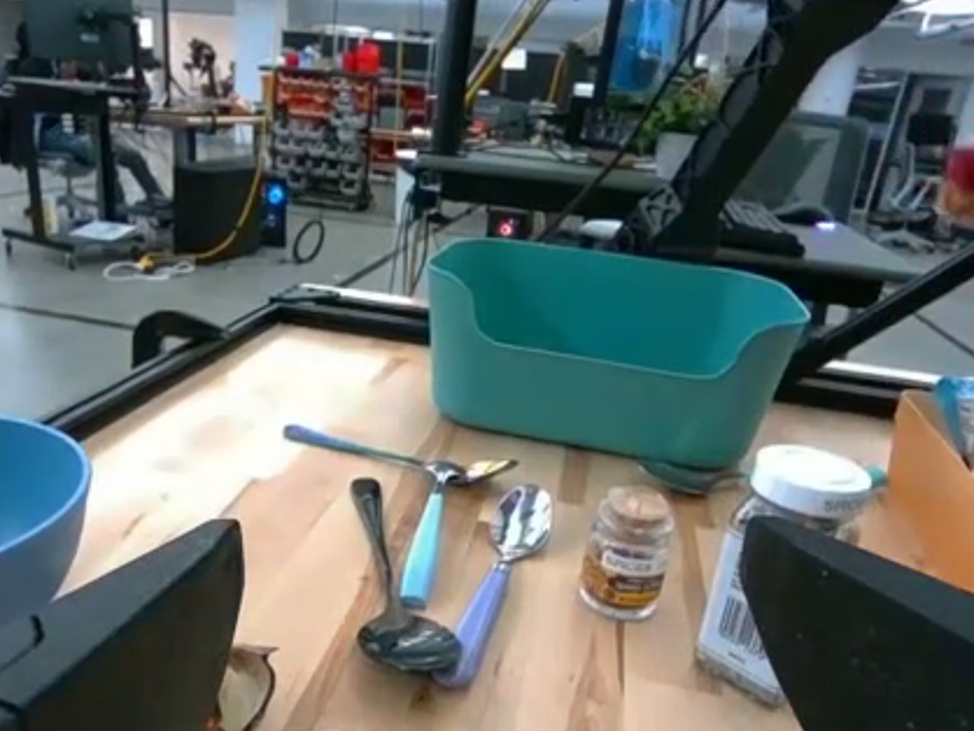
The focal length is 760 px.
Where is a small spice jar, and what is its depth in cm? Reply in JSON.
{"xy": [623, 569], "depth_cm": 36.2}
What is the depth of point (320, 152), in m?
4.690
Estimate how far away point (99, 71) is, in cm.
386.6
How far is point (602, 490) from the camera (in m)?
0.504
